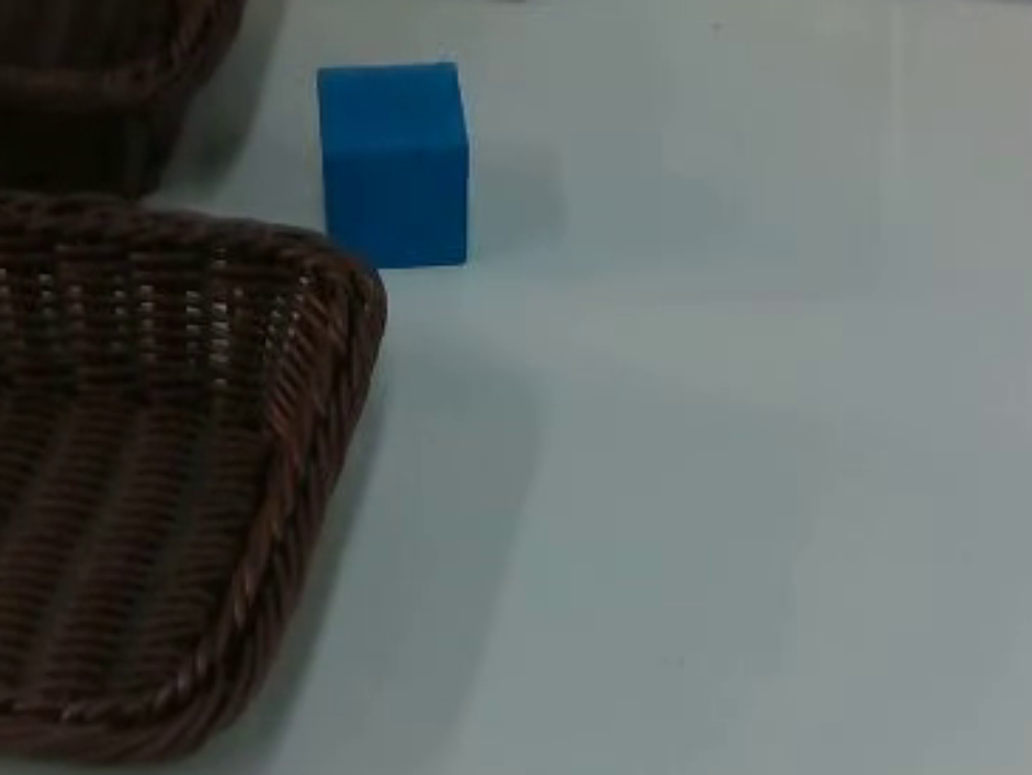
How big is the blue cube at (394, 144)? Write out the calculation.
Real span ≈ 6.6 cm
Endpoints: (390, 67), (401, 267)
Apparent span = √((401 - 390)² + (267 - 67)²) = 200 px
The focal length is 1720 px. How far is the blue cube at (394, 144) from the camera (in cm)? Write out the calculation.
Depth = focal length × real span / apparent span = 1720 × 6.6 / 200 = 56.8 cm
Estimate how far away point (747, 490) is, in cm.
53.4
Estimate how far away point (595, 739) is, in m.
0.473
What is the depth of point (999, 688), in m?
0.485
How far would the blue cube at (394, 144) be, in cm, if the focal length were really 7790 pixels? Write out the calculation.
Depth = focal length × real span / apparent span = 7790 × 6.6 / 200 = 257.1 cm
